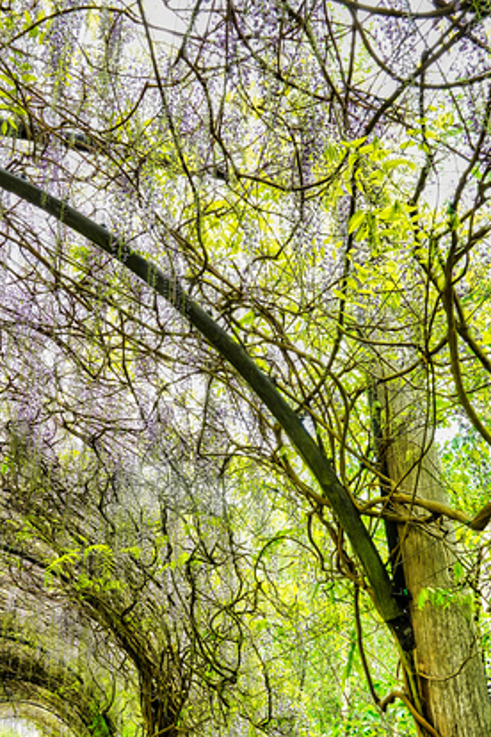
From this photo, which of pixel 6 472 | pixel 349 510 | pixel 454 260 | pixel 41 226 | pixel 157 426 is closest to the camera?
pixel 454 260

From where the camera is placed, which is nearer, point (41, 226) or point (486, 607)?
point (486, 607)

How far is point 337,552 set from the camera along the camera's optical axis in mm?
1801

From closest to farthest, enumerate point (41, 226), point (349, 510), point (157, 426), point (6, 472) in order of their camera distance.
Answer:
1. point (349, 510)
2. point (41, 226)
3. point (157, 426)
4. point (6, 472)

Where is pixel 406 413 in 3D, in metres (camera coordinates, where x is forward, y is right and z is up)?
(1.84, 0.44, -0.13)

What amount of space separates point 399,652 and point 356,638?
29 cm

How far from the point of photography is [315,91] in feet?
6.99

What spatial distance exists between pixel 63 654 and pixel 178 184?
7595 millimetres

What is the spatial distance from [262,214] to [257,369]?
2.40ft

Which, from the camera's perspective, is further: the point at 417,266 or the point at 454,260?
the point at 417,266

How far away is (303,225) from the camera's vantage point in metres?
2.22

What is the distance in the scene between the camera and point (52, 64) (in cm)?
225

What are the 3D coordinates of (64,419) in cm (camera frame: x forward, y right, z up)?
(388, -104, -31)

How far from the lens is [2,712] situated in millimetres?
16360

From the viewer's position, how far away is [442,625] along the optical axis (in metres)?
1.54

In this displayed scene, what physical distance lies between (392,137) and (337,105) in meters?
0.19

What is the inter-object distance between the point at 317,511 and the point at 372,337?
0.53 meters

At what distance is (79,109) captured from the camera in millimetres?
2313

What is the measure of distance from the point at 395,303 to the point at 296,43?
78cm

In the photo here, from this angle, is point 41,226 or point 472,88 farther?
point 41,226

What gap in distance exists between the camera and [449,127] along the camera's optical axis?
1688mm

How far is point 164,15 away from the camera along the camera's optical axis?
194cm

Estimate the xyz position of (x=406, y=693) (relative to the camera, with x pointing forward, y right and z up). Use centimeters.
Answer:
(150, 37, -75)
